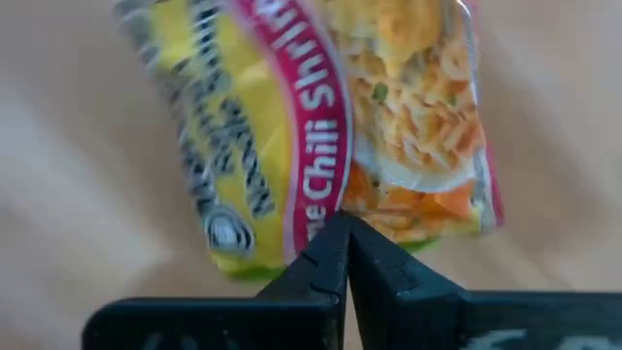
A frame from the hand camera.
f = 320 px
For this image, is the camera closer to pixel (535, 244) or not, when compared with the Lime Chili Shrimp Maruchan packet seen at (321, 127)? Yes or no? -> No.
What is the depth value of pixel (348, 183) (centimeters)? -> About 10.6 cm.
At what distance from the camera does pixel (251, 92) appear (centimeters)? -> About 10.6 cm.
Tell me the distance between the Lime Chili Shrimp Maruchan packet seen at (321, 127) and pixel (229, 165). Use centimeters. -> About 3.6 cm.
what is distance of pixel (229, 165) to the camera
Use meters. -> About 0.112 m.
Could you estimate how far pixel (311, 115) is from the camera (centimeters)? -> About 10.4 cm.
